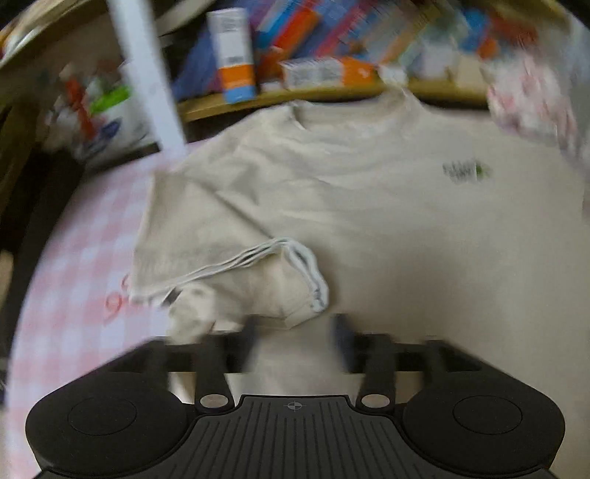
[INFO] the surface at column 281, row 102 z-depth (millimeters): 372
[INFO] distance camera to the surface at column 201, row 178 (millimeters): 316
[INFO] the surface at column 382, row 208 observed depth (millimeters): 254
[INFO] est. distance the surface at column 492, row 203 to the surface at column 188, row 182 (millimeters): 355
